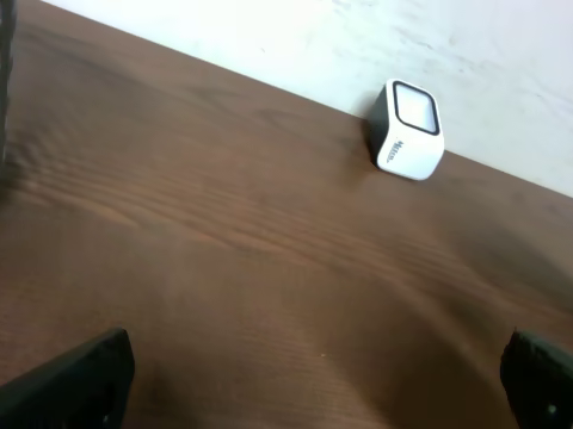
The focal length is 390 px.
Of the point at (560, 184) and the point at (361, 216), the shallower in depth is the point at (361, 216).
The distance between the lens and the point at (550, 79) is 58.4 cm.
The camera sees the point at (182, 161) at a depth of 38.0 cm.
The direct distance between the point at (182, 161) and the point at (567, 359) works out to 35.4 cm.
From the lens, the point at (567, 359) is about 7.2 cm away.
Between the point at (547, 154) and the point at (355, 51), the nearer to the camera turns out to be the point at (355, 51).
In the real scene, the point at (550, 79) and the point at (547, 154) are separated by 14.8 cm, point to point.
